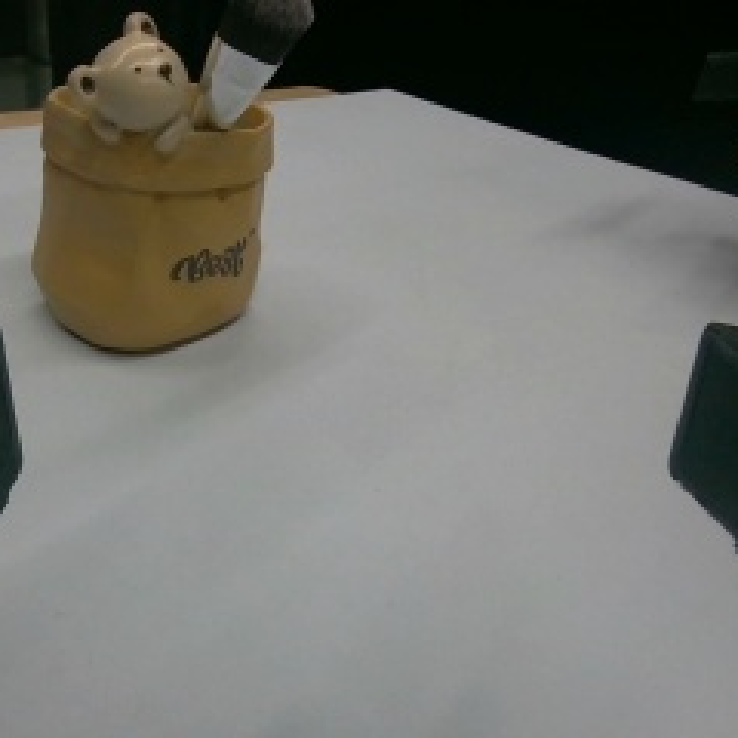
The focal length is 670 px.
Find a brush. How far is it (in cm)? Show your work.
Pixel: (232, 84)
Endpoints: (217, 38), (269, 76)
Size in pixels = √((269 − 217)² + (76 − 38)²) = 64 px
True size ≈ 1.7 cm
Depth = focal length × true size ÷ size in pixels = 670 × 1.7 ÷ 64 = 17.8 cm
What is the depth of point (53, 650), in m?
0.14
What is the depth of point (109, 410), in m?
0.21
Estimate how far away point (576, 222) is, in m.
0.44
